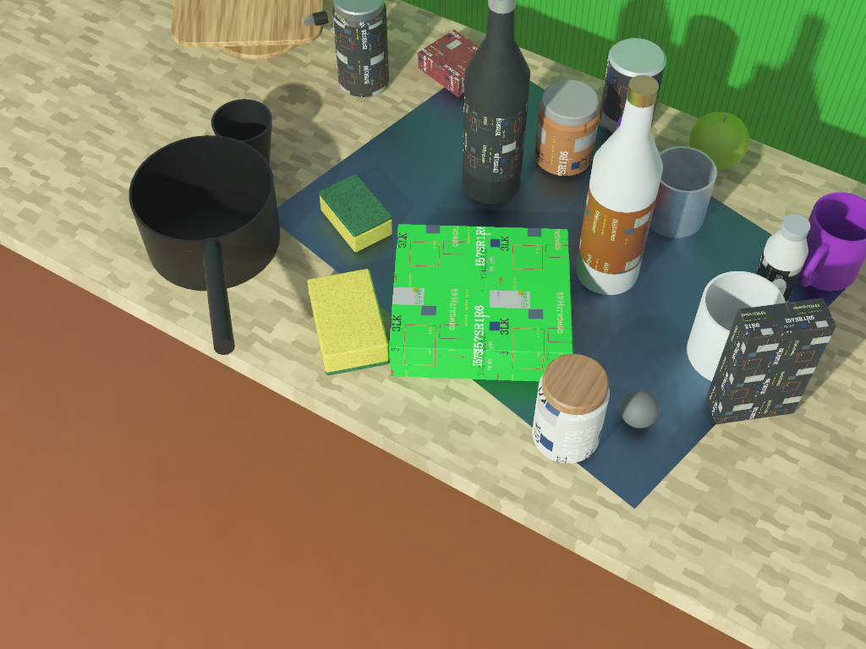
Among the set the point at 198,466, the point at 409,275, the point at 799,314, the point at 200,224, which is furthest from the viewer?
the point at 198,466

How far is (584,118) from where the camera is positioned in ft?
4.66

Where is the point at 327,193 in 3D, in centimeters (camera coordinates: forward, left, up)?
(143.6, 13.1, 16.4)

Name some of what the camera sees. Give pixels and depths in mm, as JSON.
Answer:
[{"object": "bottle", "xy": [786, 253], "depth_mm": 1290}, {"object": "ball", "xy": [639, 408], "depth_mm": 1248}]

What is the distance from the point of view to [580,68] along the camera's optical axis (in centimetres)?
192.4

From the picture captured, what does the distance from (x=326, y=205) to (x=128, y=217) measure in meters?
0.26

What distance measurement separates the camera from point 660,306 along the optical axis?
1378 millimetres

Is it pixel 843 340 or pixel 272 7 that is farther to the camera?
pixel 272 7

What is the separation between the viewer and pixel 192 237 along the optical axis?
1.43 m

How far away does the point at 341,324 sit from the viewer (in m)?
1.31

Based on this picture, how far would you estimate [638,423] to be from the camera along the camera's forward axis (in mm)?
1255

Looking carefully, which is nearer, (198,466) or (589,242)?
(589,242)

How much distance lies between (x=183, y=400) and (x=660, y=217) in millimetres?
1281

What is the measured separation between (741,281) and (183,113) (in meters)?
0.78

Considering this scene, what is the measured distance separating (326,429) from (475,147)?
3.505 feet

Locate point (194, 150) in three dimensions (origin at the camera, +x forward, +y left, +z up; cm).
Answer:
(142.3, 29.4, 21.4)

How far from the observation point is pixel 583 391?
1172 mm

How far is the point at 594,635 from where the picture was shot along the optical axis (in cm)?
209.1
